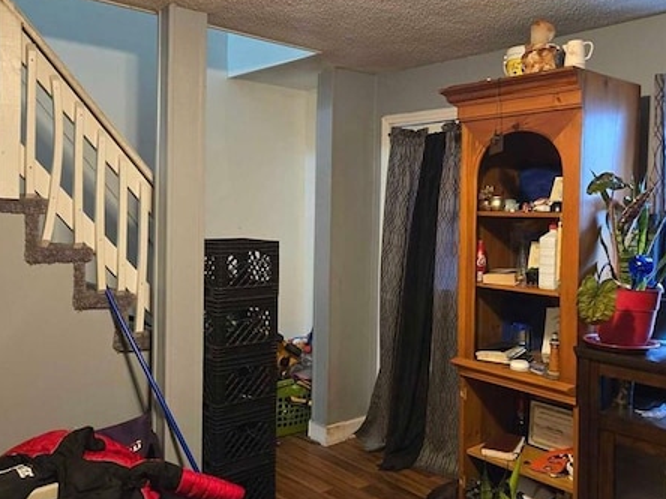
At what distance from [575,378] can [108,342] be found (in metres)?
1.92

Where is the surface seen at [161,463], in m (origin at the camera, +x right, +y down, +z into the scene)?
(-0.59, 0.73, 2.21)

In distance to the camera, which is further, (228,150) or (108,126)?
(228,150)

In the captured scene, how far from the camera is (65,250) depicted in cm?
265

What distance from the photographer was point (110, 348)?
9.09 feet

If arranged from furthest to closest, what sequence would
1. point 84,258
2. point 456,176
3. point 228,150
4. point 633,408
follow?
point 228,150
point 456,176
point 84,258
point 633,408

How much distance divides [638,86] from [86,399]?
2662 millimetres

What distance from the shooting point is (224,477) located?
2917 mm

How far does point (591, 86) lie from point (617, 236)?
0.58 metres

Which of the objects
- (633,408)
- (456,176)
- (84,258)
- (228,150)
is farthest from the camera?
(228,150)

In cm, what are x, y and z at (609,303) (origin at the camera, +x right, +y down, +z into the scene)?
(98, 19, 222)

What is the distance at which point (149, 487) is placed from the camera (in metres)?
2.19

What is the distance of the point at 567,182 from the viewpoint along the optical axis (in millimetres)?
2398

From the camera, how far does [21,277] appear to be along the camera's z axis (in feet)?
8.41

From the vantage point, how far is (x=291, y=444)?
3940 mm

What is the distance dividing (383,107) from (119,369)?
7.20 feet

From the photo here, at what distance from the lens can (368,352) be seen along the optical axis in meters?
4.05

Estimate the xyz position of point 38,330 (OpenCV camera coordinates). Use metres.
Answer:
(-1.18, 0.32, 2.60)

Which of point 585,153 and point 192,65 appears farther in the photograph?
point 192,65

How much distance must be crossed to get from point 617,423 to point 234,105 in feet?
10.2

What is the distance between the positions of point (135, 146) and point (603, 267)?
2.64 metres

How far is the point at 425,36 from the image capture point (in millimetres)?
3087

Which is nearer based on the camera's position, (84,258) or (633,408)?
(633,408)
